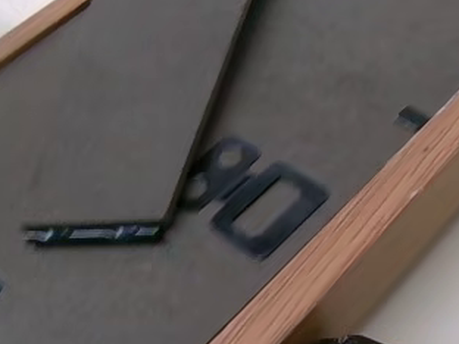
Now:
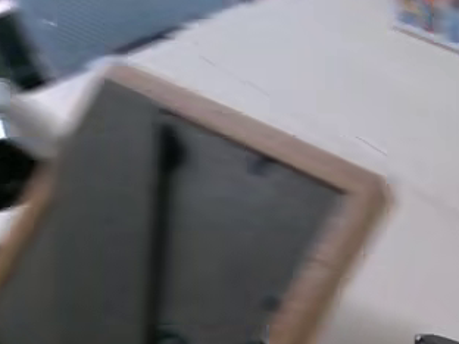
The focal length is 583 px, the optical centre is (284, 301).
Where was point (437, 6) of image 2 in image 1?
out of view
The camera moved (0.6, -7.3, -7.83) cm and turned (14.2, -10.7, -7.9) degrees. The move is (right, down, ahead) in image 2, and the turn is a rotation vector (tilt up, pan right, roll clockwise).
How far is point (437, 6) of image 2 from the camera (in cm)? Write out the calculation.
Match in image 1: out of view, so can't triangulate
Depth by eye ≈ 45.7 cm
